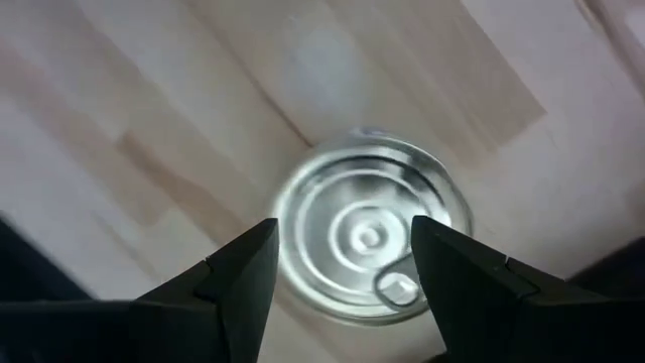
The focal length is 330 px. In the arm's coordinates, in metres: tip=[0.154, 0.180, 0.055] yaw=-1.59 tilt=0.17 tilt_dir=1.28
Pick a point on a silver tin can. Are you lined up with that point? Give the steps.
Silver tin can: pixel (368, 182)
Where the gripper would land: (360, 180)
Gap right in the picture ≈ 0.003 m
Gap up in the picture ≈ -0.001 m
Picture right, in the arm's axes = (cos(yaw), sin(yaw)) = (cos(-1.59), sin(-1.59)) = (-0.019, -1.000)
Picture up, in the arm's axes = (-sin(yaw), cos(yaw)) = (1.000, -0.019)
Move = gap right × picture right + gap up × picture up = 0.003 × (-0.019, -1.000) + (-0.001) × (1.000, -0.019) = (-0.001, -0.003) m
Goal = tip + move = (0.154, 0.180) + (-0.001, -0.003) = (0.153, 0.177) m
Distance to move = √((-0.001)² + (-0.003)²) = 0.003 m
Lined up (within 0.02 m)? 0.003 < 0.02, so yes
